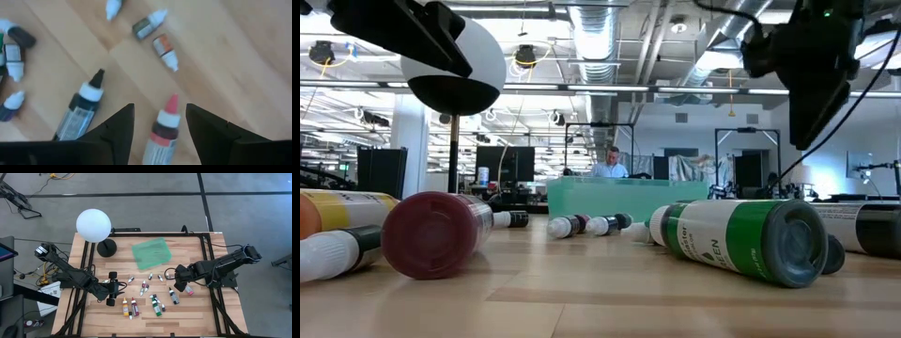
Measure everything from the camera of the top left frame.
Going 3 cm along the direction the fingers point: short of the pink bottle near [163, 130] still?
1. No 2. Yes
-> 2. Yes
